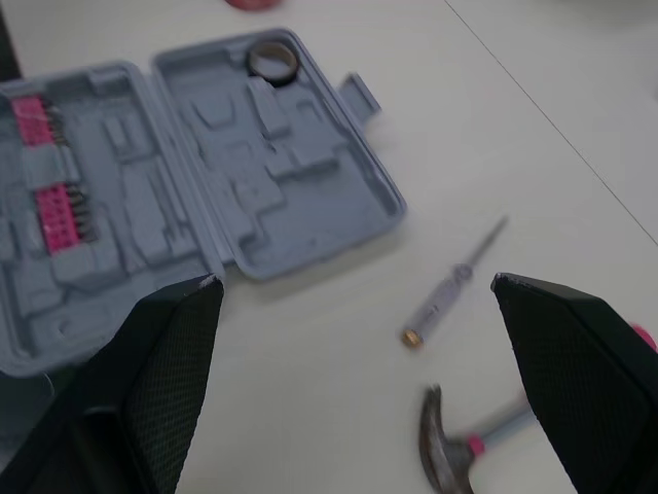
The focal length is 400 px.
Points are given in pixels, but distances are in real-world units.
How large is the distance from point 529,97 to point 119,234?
0.38 meters

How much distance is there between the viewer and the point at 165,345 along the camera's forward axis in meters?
0.07

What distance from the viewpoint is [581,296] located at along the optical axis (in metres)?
0.08

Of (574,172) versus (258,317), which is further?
(574,172)

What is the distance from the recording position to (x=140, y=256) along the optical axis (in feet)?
0.78

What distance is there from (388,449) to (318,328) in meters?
0.08

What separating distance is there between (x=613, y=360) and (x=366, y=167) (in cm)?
24.6

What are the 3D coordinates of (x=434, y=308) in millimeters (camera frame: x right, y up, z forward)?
(68, -36, 258)

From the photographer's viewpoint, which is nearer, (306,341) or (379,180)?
(306,341)

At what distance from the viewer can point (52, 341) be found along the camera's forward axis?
21.0 cm

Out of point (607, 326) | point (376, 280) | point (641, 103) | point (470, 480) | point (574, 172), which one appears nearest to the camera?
point (607, 326)

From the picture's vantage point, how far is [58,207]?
23.8 cm

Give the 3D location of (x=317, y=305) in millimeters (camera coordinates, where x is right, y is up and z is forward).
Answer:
(-7, -33, 251)

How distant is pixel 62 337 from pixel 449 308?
22.8 cm

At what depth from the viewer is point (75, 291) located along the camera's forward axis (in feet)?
0.74

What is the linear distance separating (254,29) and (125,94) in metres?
0.14

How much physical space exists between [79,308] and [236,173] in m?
0.13

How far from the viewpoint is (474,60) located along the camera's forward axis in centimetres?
39.6

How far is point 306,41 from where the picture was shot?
14.34 inches

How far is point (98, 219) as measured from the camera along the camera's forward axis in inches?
9.57

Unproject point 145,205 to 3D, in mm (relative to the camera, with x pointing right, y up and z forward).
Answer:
(-113, 29, 245)

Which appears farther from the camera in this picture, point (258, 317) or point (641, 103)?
point (641, 103)

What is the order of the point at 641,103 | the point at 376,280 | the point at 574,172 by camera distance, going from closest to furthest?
1. the point at 376,280
2. the point at 574,172
3. the point at 641,103
